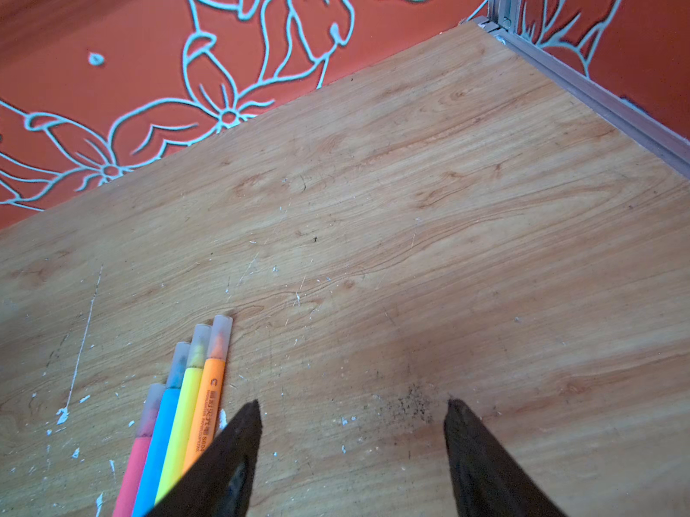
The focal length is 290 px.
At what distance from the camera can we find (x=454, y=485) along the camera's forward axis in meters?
0.088

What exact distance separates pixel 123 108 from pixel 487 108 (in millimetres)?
525

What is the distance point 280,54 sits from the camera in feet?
1.427

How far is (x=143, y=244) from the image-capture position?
373 mm

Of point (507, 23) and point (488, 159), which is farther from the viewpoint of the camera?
point (507, 23)

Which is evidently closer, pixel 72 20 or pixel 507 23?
pixel 72 20

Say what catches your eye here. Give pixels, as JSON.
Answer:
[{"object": "clear cap", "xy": [221, 331]}]

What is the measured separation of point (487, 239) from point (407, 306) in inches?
3.23

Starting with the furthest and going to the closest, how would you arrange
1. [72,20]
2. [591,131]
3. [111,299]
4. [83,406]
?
[72,20] → [111,299] → [83,406] → [591,131]

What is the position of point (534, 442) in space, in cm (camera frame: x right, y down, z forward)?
(10.4, 9.4, 15.8)

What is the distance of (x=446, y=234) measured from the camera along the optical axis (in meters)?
0.241

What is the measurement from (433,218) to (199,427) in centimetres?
23.7

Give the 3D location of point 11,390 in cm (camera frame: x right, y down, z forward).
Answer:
(-34.0, 12.6, 31.0)

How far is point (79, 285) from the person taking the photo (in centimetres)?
36.8

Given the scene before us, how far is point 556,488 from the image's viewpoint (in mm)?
147

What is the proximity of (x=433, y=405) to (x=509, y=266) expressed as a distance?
10.9cm

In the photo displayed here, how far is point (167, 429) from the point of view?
0.220 meters

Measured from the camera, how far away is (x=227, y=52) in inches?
16.64
